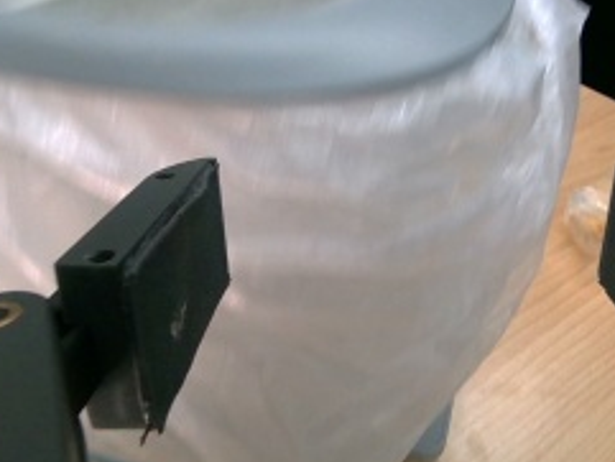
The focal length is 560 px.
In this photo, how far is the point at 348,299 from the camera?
14.1 centimetres

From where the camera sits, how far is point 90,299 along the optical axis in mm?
75

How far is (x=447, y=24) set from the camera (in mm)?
130

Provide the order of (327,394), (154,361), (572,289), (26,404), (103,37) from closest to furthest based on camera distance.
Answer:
(26,404), (154,361), (103,37), (327,394), (572,289)

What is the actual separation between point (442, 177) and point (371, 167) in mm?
22

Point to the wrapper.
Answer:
(606, 197)

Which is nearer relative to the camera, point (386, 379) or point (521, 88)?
point (521, 88)

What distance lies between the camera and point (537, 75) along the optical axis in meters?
0.13

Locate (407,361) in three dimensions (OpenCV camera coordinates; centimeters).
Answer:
(3.0, 3.9, 16.5)

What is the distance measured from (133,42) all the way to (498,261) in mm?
111

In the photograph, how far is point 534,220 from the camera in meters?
0.16

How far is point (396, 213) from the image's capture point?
0.421 ft

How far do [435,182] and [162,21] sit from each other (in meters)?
0.20

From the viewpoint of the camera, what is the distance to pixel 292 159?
4.55 inches

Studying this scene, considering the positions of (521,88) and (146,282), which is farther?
(521,88)

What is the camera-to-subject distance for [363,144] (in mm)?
116

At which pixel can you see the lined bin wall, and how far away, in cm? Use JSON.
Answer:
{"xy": [376, 215], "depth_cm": 12.6}

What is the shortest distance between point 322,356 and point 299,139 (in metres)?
0.07

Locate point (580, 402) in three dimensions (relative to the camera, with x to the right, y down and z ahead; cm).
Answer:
(16.6, 10.4, 32.2)
